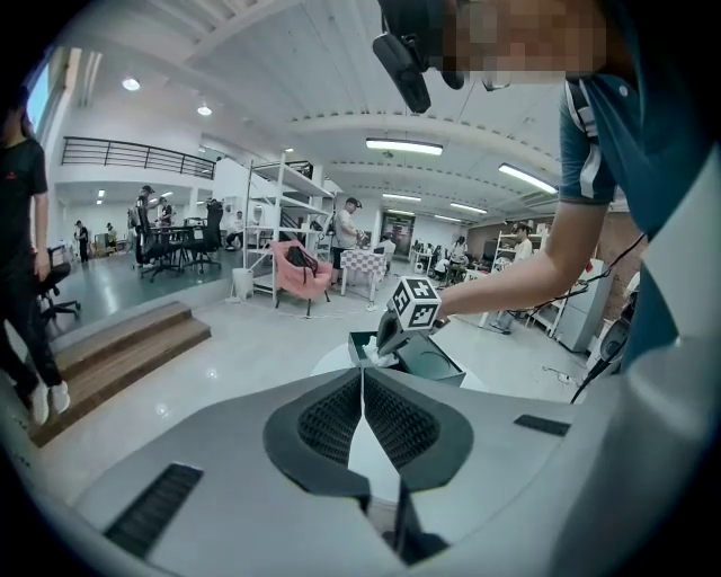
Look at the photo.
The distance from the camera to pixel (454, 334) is 2.25 m.
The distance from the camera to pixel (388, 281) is 4.81 m.
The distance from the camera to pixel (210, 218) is 2.37 m.
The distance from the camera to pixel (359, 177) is 4.85 m.
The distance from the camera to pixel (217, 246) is 2.58 m.
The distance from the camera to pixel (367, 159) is 3.77 m.
